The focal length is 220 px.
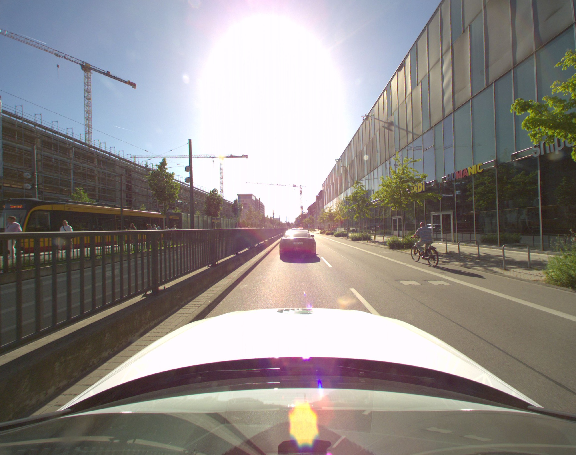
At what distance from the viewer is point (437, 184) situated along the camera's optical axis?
16659mm

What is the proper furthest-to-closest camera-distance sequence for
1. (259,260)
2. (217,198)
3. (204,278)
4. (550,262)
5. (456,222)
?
(217,198) → (456,222) → (259,260) → (550,262) → (204,278)

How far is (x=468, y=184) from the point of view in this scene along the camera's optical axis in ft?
54.1

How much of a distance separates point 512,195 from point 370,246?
966cm

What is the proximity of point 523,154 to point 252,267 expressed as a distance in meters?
13.8

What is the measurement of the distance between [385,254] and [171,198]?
1455 cm

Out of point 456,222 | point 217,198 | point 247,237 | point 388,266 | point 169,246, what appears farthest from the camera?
point 217,198

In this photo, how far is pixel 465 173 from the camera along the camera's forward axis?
13.7 meters

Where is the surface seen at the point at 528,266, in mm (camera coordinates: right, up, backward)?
(8159, -1387, -7446)

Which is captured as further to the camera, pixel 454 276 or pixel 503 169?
pixel 503 169

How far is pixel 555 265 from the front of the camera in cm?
555

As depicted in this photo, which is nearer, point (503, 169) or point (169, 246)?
point (169, 246)

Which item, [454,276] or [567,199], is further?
[567,199]

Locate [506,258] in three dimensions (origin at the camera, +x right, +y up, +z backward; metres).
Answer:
(9.03, -1.35, -9.06)

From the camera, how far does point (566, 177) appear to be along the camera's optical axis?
24.8 meters

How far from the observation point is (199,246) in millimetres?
5063

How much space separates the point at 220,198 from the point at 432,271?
22628 millimetres

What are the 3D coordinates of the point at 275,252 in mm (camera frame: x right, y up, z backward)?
(-1034, -1630, -13729)

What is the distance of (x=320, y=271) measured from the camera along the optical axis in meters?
7.65

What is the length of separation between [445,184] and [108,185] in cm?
7019

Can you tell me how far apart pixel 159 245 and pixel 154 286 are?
2.12ft

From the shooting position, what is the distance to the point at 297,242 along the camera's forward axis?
1059cm

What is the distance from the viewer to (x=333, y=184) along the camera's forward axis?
59.7 metres
